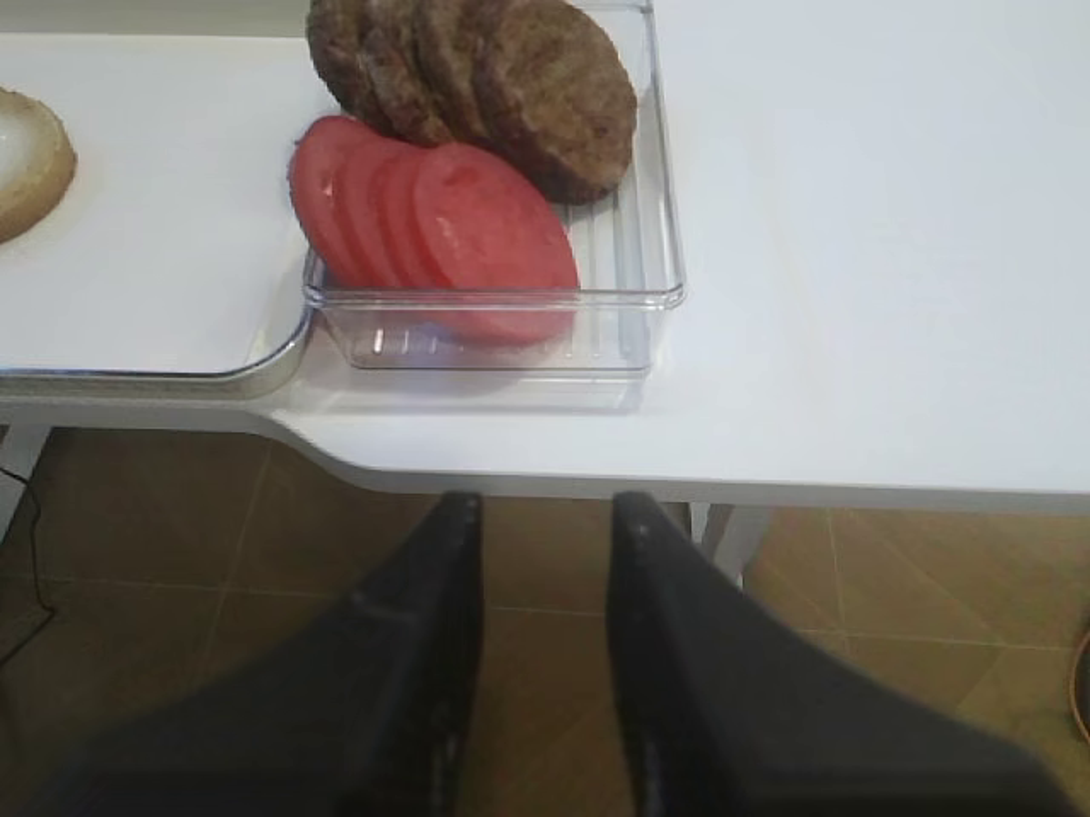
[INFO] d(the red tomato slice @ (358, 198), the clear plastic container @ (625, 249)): 12.3 cm
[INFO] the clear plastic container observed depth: 36.5 cm
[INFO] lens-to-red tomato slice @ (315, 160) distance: 29.9 cm
